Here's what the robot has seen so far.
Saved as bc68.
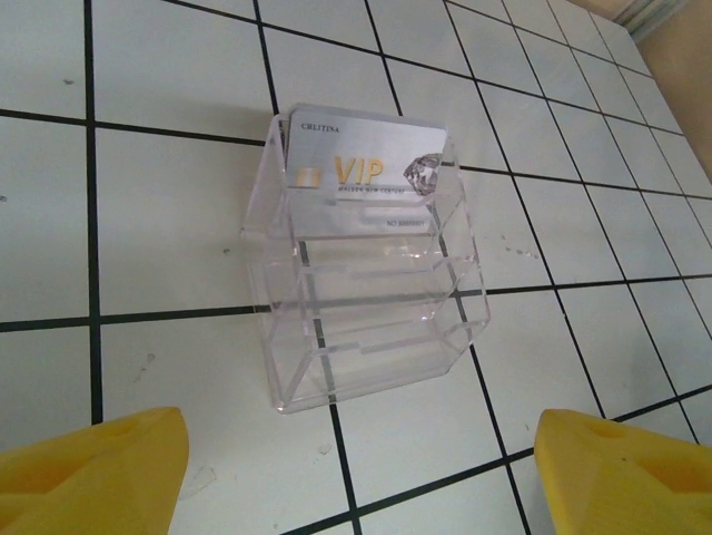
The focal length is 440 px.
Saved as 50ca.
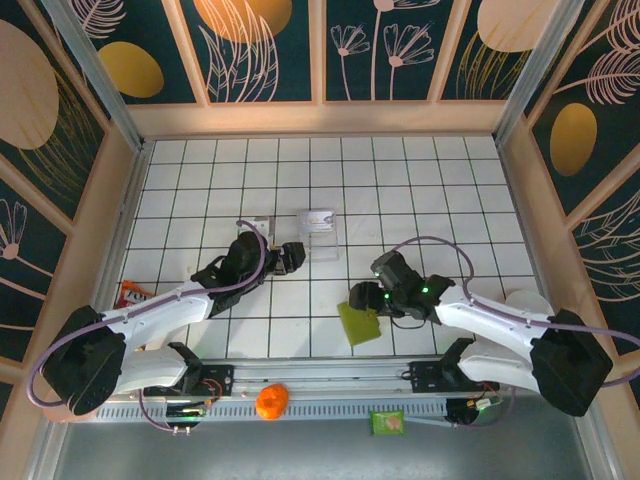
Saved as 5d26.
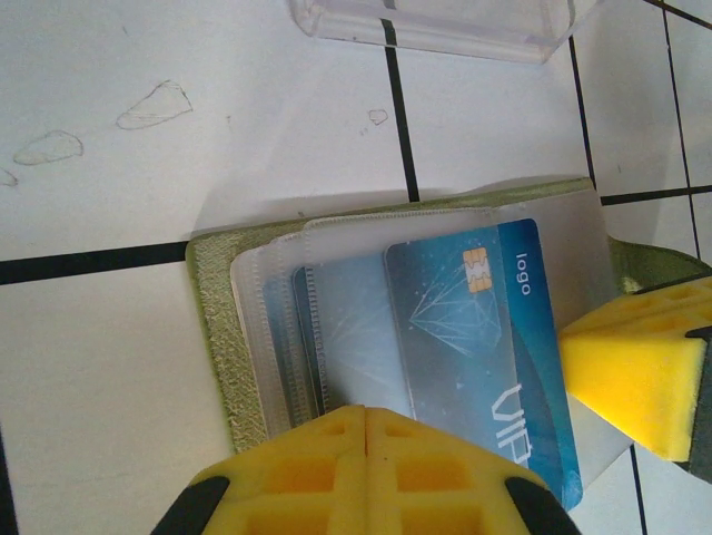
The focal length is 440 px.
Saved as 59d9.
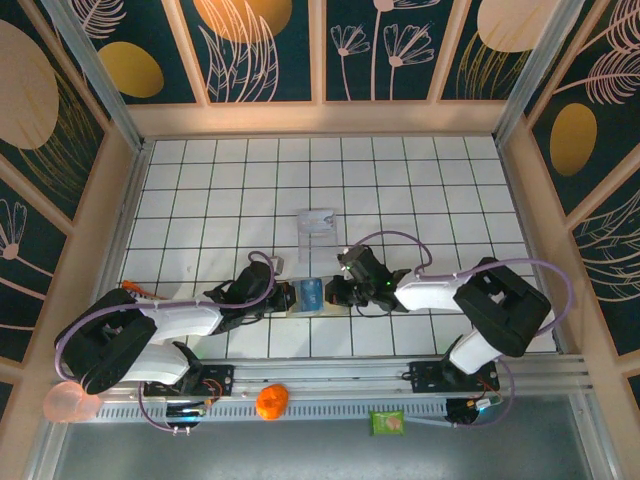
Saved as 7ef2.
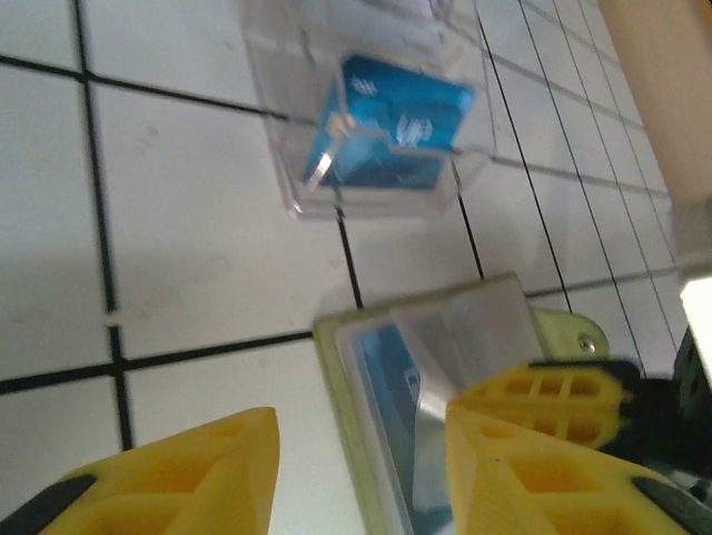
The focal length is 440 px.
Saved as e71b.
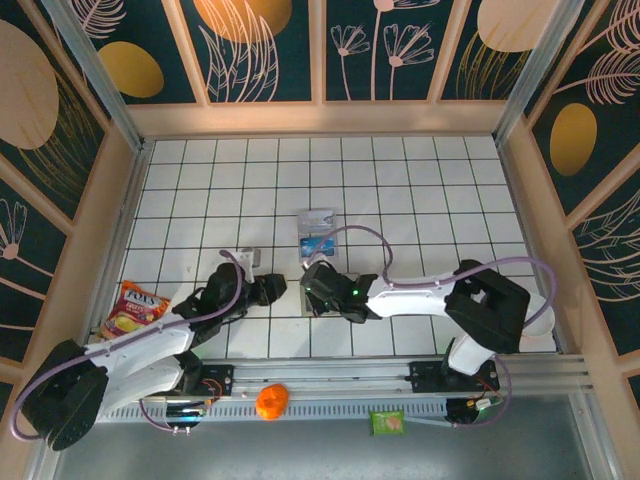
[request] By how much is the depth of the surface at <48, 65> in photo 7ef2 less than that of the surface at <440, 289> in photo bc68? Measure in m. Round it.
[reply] 0.11
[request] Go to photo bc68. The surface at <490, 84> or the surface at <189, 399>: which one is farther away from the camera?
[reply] surface at <490, 84>
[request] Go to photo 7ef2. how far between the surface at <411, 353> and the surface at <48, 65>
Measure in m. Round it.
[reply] 0.17
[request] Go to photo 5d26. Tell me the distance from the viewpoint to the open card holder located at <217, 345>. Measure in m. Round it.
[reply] 0.09
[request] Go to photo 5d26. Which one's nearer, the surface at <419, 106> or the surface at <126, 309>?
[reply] surface at <126, 309>
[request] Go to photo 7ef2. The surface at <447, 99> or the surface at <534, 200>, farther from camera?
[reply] surface at <534, 200>
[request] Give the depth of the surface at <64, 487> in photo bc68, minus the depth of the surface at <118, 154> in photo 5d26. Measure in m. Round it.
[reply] -0.02
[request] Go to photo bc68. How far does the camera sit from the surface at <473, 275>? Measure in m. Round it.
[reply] 0.23
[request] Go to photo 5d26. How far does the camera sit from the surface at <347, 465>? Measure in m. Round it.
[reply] 0.07
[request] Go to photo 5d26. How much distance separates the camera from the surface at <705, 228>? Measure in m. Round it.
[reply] 0.24
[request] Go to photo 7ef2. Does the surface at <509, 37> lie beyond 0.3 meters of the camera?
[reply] Yes
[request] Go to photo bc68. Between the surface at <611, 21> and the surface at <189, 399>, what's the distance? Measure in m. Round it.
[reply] 0.81
